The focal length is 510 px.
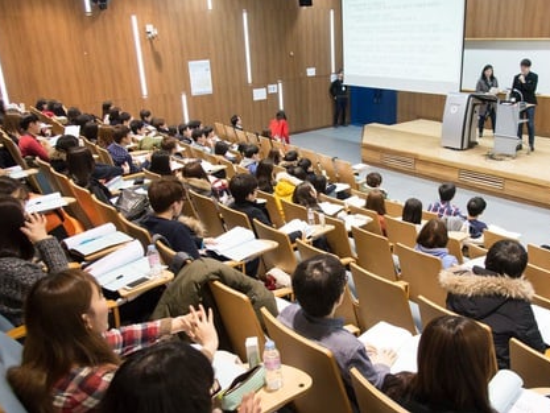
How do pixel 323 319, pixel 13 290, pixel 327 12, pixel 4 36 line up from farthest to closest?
pixel 327 12, pixel 4 36, pixel 13 290, pixel 323 319

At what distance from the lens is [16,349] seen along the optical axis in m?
2.25

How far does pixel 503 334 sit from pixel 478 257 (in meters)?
1.77

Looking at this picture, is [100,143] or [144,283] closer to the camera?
[144,283]

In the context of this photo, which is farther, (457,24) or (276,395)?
(457,24)

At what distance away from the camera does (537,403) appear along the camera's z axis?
2014 millimetres

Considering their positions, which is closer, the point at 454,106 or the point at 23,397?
the point at 23,397

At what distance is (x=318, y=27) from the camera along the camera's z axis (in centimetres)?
1373

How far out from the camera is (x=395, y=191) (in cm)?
854

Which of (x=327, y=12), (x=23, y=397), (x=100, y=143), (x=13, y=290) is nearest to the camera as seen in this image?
(x=23, y=397)

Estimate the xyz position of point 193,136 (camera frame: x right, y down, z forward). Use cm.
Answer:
(-141, -122, 889)

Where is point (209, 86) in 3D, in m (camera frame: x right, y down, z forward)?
(-1.58, -2.90, 12.34)

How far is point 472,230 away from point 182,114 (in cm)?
845

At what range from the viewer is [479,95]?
866 cm

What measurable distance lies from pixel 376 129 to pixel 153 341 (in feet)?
31.7

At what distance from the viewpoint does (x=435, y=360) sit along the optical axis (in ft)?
5.43

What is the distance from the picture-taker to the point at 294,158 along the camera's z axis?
756 centimetres

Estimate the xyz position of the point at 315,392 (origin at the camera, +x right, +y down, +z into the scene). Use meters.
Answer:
(0.18, 0.80, 2.18)

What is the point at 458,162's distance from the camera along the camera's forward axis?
330 inches

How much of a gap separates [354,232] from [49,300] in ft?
9.32

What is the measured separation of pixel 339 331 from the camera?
7.28 ft

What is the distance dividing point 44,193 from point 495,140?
6.96 meters

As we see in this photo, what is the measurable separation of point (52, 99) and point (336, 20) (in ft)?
25.6
